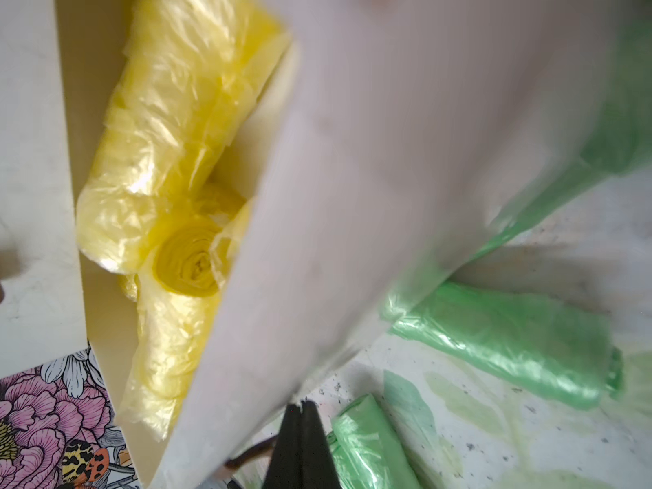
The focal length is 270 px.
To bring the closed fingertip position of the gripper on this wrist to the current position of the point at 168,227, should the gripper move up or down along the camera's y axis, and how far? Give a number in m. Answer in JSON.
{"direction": "up", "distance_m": 0.060}

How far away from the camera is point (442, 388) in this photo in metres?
0.180

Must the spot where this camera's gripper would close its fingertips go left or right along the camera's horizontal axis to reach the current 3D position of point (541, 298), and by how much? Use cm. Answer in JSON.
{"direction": "right", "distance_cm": 9.9}

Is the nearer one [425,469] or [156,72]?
[156,72]

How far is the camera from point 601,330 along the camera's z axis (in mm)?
110

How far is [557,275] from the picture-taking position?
135mm

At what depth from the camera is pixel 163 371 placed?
0.112 m

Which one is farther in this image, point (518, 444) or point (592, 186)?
point (518, 444)

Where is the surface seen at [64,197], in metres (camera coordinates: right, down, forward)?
(-0.103, -0.017, 0.099)

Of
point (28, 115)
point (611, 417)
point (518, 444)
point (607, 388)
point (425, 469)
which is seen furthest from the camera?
point (425, 469)

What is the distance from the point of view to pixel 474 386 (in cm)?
16.8

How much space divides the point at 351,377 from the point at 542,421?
0.123m

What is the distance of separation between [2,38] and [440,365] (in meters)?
0.225

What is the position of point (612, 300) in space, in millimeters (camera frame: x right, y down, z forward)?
(118, 22, 125)

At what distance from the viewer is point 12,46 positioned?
0.210 ft

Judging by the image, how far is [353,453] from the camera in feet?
0.652

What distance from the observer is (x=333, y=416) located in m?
0.254

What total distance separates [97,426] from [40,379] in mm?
137

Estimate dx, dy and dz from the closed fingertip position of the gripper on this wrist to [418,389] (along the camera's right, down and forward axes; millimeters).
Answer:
(71, 39, 99)

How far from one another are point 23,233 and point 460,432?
24.8cm

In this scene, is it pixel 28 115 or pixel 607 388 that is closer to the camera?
pixel 28 115

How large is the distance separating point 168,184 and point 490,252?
151 millimetres

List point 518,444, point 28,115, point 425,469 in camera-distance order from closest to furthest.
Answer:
point 28,115 → point 518,444 → point 425,469

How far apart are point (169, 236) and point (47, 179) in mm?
47

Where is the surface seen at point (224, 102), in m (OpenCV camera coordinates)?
(-0.032, -0.042, 0.085)

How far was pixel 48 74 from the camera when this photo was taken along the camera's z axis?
0.072 m

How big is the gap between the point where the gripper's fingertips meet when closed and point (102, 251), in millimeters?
91
